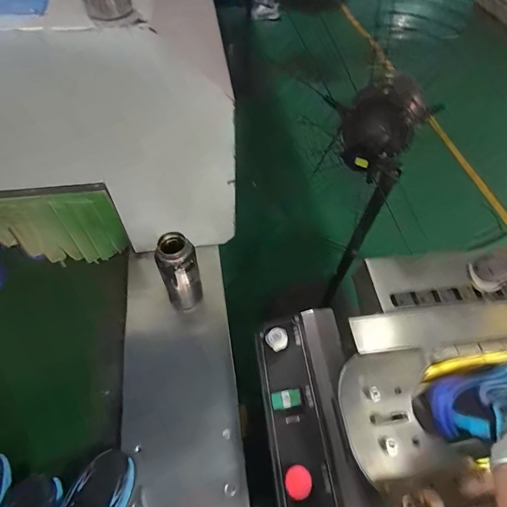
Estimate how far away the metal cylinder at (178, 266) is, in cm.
78.4
